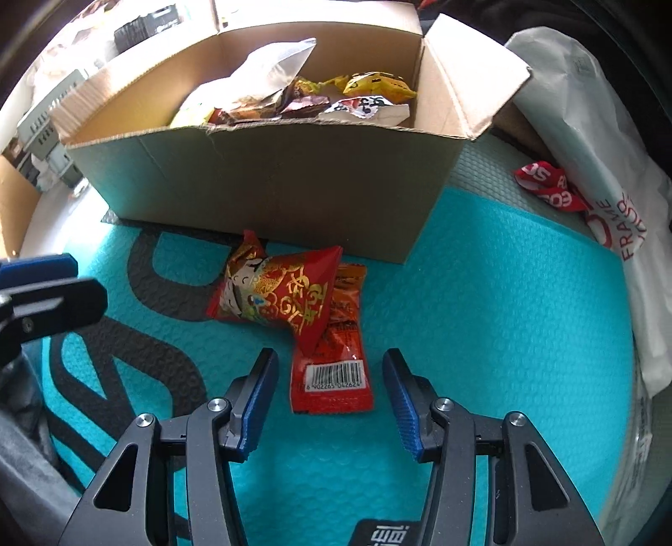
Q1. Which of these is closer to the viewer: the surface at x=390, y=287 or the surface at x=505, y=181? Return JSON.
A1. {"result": "surface at x=390, y=287"}

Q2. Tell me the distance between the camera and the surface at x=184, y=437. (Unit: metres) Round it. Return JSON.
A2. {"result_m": 0.06}

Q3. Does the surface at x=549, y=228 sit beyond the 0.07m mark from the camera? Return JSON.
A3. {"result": true}

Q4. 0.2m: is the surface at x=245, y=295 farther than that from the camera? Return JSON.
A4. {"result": false}

